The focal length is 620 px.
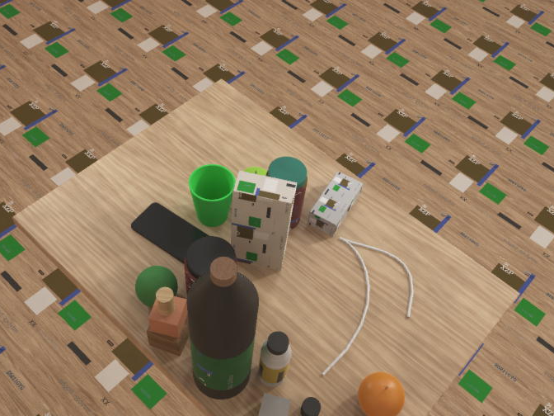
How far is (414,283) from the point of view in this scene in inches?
41.71

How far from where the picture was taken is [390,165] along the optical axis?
2467 mm

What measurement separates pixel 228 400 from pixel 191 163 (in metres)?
0.459

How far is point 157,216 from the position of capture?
3.568 feet

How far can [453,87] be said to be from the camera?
108.89 inches

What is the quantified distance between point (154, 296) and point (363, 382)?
13.32 inches

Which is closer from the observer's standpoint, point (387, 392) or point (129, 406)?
point (387, 392)

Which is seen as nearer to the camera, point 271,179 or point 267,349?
point 267,349

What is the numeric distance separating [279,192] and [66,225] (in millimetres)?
409

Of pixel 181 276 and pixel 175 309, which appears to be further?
pixel 181 276

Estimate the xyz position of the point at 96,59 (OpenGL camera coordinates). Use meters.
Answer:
(-0.784, 0.644, -2.687)

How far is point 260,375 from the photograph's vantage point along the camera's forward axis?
3.023 ft

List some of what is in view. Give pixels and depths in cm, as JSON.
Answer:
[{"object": "ball", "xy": [153, 282], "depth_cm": 94.8}, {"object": "bottle", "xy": [222, 329], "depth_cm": 72.6}, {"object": "cup", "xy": [212, 188], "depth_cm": 109.5}]

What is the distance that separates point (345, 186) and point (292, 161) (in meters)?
0.146

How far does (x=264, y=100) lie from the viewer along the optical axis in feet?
8.608

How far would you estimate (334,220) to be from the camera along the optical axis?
107.6 cm

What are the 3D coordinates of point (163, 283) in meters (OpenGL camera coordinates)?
(-0.175, -0.116, -0.952)

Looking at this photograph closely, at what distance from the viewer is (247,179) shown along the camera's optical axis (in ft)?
2.999
